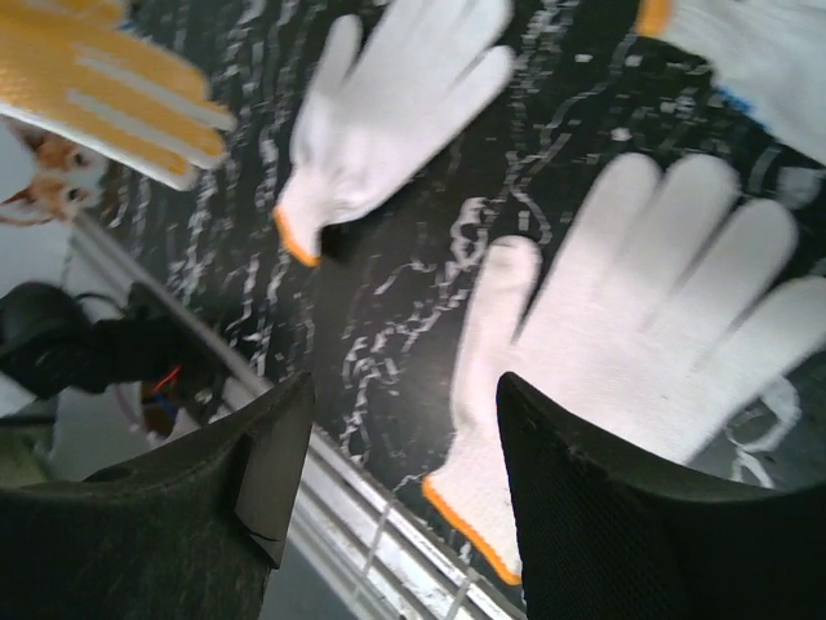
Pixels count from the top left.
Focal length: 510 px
L/R of the cream glove at pixel (764, 45) w.r.t. gripper = right
forward end effector travel left to the cream glove at pixel (764, 45) = 0.136 m
